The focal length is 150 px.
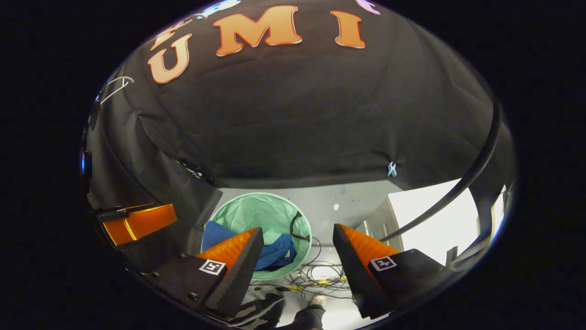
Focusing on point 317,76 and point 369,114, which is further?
point 369,114

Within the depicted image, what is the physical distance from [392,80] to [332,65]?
349 millimetres

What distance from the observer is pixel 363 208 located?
96.2 centimetres

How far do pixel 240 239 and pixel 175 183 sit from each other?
1026mm

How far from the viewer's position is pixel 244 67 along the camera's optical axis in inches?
18.45

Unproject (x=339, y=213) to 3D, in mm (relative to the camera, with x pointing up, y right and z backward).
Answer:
(-363, 321, -975)

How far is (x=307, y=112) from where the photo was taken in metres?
0.687

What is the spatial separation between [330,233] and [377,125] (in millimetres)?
828

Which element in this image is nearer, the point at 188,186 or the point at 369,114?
the point at 369,114

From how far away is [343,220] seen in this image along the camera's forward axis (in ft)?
3.036

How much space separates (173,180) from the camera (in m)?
0.767

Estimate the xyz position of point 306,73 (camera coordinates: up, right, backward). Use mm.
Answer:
(479, 52, -524)

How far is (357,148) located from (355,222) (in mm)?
574

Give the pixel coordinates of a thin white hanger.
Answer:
[114,87]

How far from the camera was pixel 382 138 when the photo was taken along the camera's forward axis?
81.3 centimetres

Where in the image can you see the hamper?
[261,211]

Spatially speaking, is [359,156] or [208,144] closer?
[208,144]

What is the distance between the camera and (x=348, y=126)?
0.757 meters

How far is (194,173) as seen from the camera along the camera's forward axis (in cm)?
94.3
